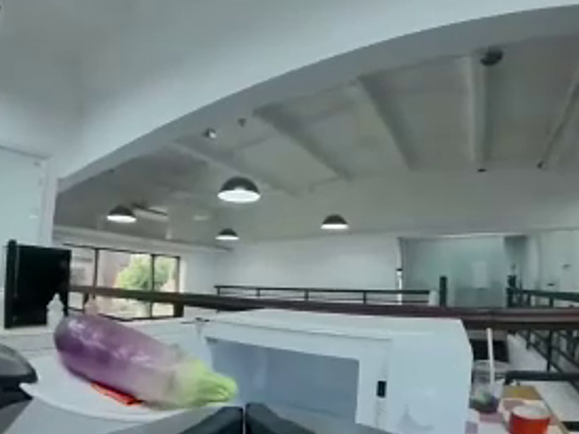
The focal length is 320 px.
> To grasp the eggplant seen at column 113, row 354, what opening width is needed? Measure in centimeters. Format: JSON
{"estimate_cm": 4.2}
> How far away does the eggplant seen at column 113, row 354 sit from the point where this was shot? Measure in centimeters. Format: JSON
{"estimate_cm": 21.0}
